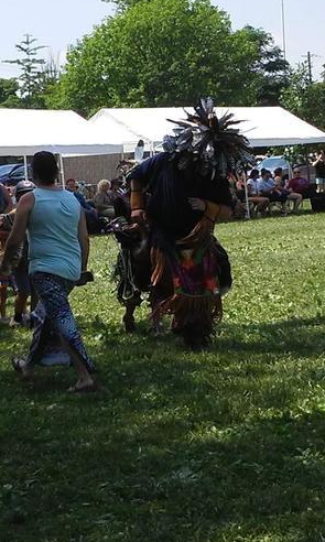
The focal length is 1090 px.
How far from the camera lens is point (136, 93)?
2670 inches

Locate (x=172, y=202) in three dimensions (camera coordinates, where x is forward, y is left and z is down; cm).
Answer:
(886, -8, -56)

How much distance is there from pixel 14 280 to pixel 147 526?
6.01 meters

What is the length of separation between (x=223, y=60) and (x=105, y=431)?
215 feet

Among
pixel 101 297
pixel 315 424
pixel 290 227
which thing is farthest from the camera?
pixel 290 227

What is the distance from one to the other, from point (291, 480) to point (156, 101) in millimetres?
64012

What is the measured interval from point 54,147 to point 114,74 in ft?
145

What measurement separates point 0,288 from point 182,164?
11.5 ft

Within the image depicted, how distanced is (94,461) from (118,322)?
4.83m

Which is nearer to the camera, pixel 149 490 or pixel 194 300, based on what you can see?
pixel 149 490

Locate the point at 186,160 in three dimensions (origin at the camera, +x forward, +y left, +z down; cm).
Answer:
(872, -19, -89)

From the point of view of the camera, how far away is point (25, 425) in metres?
6.73

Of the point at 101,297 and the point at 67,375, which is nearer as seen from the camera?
the point at 67,375

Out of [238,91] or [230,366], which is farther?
[238,91]

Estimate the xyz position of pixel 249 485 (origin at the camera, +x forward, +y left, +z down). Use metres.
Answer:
(5.34, -0.42, 1.04)

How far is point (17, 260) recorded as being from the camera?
8.22 m

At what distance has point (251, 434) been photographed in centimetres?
625

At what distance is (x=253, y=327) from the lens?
10.0 m

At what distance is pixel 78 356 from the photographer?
7.54 metres

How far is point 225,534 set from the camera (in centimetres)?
468

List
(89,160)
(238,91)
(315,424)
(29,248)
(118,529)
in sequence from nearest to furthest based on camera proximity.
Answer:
(118,529)
(315,424)
(29,248)
(89,160)
(238,91)

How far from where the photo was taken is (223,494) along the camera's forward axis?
17.1 feet

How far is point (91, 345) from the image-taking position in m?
9.44
